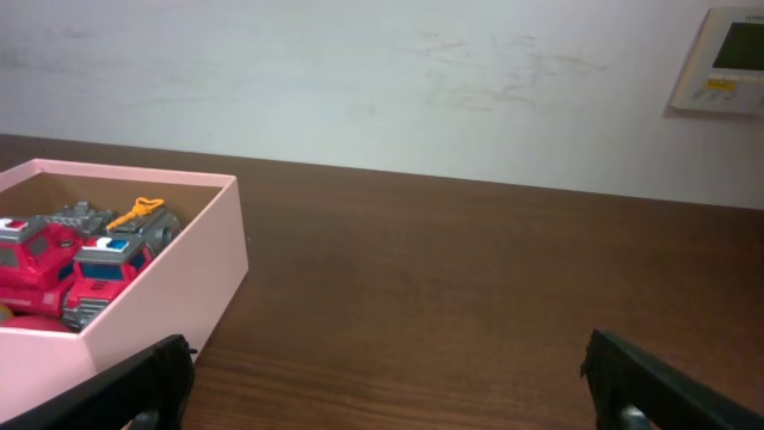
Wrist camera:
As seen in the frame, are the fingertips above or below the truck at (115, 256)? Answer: below
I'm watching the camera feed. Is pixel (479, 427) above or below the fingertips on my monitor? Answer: below
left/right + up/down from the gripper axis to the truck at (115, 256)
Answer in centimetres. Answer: left 19.7 centimetres, down 7.6 centimetres
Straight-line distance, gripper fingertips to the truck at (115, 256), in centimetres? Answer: 27.3 centimetres
